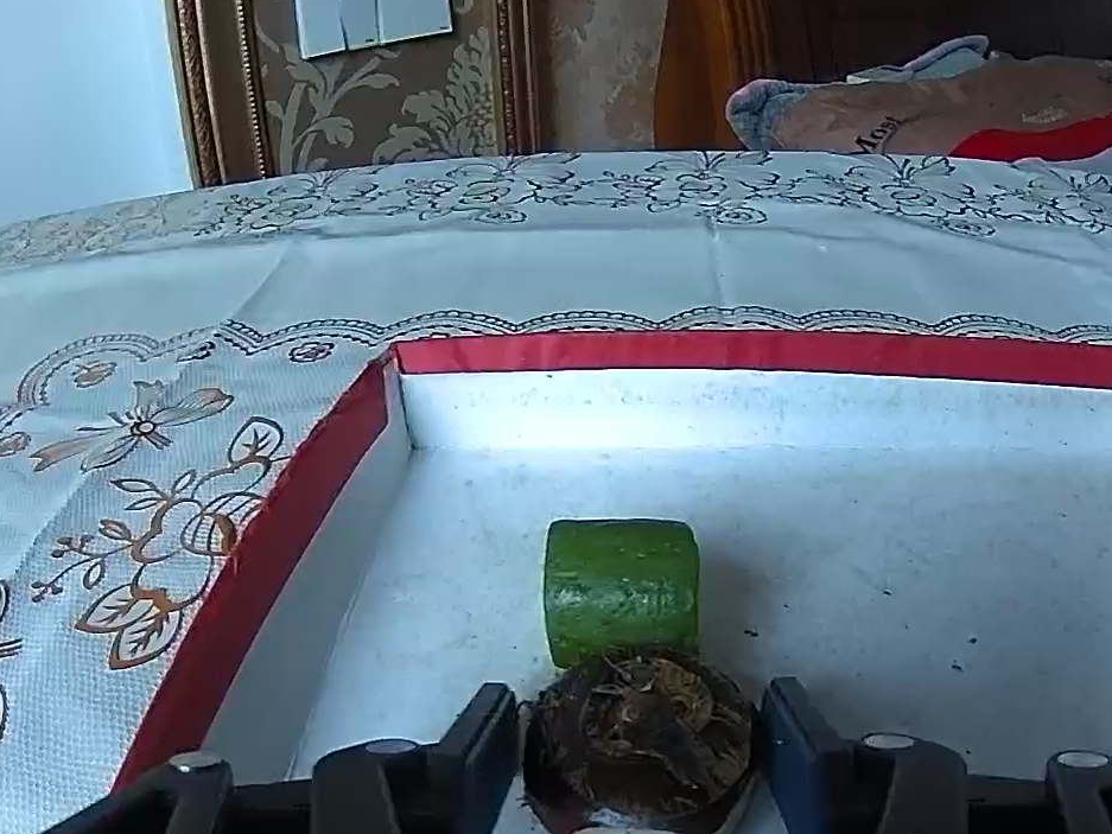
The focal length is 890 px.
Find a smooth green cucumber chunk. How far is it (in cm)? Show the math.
Pixel: (623, 590)
Edges: (542, 593), (699, 593)
Span in the image = 699 - 542 = 157 px
Physical span: about 3.0 cm
Depth = focal length * physical span / span in the image = 890 * 3.0 / 157 = 17.0 cm
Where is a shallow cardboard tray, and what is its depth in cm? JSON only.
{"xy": [870, 358], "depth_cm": 24.1}
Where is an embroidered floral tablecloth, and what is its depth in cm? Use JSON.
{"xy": [57, 463], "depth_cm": 26.4}
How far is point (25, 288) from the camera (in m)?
0.41
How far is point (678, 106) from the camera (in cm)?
112.1
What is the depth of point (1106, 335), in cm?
32.9
